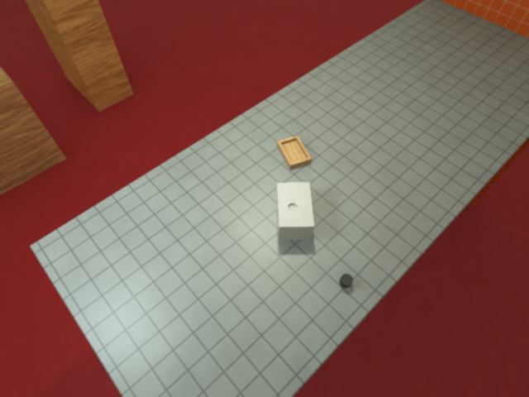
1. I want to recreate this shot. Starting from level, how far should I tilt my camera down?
Roughly 56°.
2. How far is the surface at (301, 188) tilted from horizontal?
Roughly 0°.
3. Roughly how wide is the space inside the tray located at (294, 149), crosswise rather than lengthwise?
Roughly 0.04 m.
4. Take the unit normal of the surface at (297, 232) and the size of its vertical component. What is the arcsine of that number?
Roughly 0°.
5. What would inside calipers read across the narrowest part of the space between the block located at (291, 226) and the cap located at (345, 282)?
Roughly 0.09 m.
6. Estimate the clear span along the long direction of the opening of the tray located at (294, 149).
Roughly 0.06 m.
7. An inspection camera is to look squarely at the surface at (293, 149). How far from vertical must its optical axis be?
Roughly 0°.
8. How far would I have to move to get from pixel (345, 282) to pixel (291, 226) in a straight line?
Roughly 0.14 m.
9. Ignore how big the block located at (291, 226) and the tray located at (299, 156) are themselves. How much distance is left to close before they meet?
Roughly 0.07 m.
